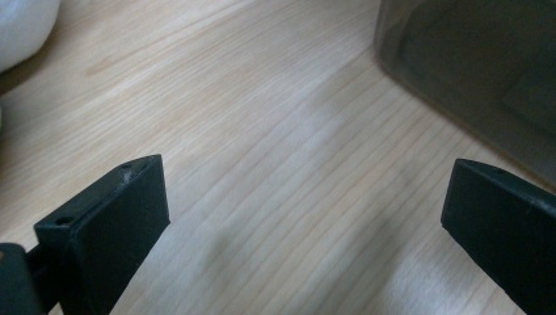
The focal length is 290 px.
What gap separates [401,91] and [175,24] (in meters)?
0.14

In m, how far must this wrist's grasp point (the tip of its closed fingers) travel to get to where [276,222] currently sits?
0.02

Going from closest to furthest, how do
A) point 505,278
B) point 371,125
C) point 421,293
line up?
point 505,278
point 421,293
point 371,125

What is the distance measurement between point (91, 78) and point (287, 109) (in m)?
0.11

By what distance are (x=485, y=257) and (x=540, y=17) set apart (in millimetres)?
182

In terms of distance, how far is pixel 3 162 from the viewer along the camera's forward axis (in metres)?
0.14

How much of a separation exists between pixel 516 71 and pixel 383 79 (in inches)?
2.87

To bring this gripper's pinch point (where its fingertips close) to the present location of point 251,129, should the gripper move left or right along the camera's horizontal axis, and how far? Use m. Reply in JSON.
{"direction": "left", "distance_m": 0.023}

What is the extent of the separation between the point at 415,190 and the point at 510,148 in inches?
2.08

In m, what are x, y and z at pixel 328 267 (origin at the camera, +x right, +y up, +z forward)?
(0.020, -0.044, 0.113)

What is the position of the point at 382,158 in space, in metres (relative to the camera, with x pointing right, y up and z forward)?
(0.049, 0.000, 0.133)

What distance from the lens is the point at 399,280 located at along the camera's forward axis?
0.362 feet

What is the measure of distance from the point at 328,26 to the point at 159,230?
0.15m

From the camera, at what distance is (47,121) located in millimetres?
147

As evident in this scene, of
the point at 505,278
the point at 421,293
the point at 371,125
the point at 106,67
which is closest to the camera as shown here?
the point at 505,278

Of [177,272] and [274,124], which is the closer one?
[177,272]

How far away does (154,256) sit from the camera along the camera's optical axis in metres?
0.12

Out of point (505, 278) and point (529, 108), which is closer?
point (505, 278)

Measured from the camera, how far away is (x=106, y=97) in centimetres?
15.3

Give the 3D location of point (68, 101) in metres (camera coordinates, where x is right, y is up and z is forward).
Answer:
(-0.113, 0.030, 0.153)

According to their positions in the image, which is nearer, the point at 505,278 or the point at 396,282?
the point at 505,278

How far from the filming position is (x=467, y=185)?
0.251 ft

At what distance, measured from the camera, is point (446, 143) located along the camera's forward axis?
136mm

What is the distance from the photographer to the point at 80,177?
0.435 feet

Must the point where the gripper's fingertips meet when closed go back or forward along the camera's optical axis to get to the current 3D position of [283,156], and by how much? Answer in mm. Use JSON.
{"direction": "forward", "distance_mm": 21}

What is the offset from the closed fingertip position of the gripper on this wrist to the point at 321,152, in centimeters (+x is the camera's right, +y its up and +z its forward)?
(1.1, 1.0, 2.2)

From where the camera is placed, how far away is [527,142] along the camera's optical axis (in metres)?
0.13
